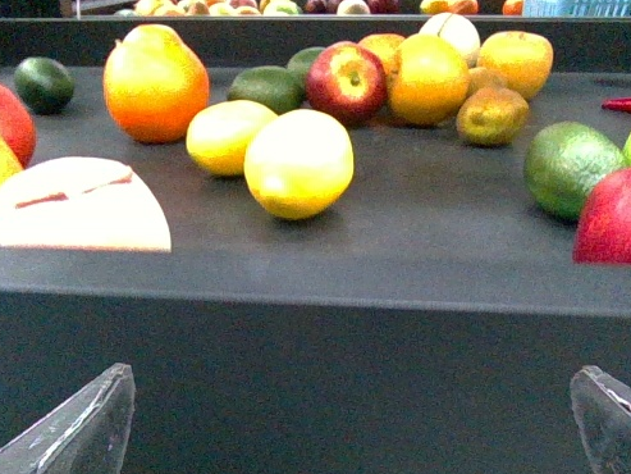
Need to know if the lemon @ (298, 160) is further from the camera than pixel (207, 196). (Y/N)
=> N.
